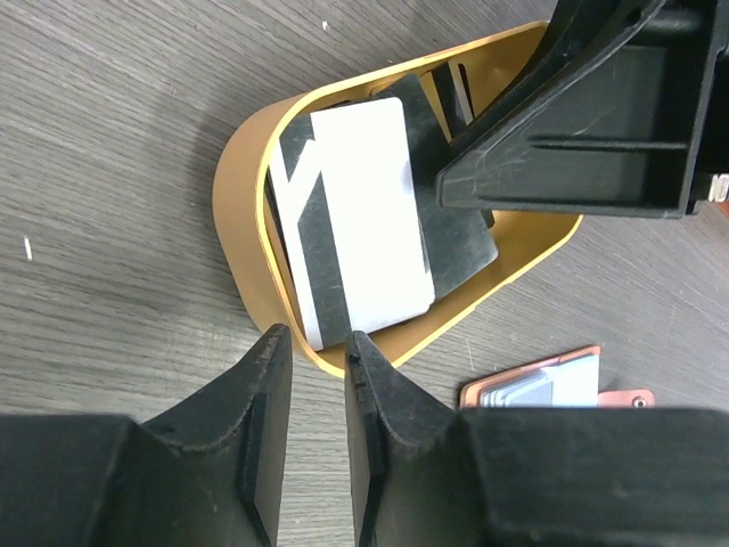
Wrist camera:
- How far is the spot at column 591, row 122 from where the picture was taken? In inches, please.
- Approx. 6.8 in.
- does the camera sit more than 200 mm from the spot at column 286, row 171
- No.
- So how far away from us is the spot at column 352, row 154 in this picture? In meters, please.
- Approx. 0.174 m.
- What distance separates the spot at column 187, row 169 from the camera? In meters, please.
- Approx. 0.167 m.
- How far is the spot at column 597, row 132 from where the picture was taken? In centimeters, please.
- Approx. 17.4 cm.
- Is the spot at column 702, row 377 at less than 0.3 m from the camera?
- No.
